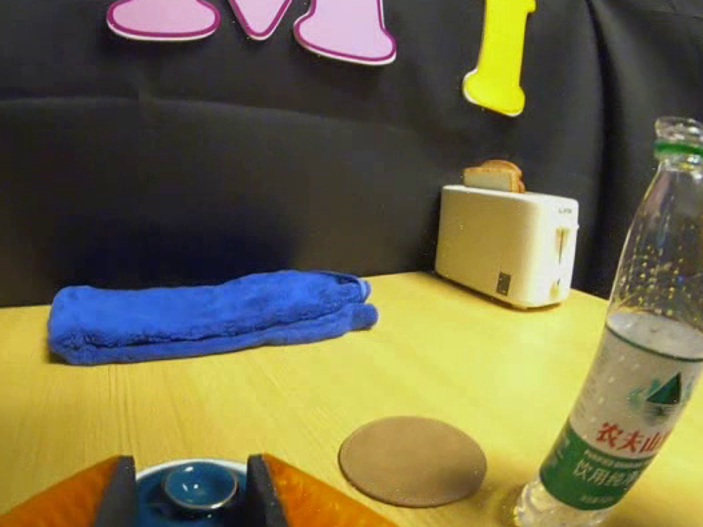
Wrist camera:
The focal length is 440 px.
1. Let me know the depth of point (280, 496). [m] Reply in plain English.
Close to 0.108 m.
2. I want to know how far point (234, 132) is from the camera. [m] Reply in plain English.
That's 0.440 m.
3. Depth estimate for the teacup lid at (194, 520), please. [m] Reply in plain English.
It's roughly 0.109 m from the lens.
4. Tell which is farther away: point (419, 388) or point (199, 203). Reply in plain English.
Point (199, 203), by depth.
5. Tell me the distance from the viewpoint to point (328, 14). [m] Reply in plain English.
Around 0.435 m.
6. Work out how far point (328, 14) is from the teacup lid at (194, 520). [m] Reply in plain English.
I get 0.537 m.
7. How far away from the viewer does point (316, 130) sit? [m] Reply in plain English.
Looks like 0.493 m.
